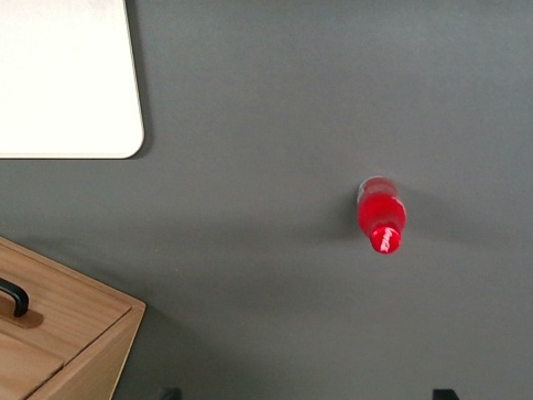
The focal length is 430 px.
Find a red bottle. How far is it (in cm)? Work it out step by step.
Position in the image: (381, 209)
Endpoints: (358, 215), (405, 215)
Size in pixels = 405 − 358 = 47 px
Actual size ≈ 4.9 cm
Depth = focal length × actual size / size in pixels = 430 × 4.9 / 47 = 44.8 cm
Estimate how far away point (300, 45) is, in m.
0.51
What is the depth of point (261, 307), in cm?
62.8
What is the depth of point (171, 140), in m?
0.55
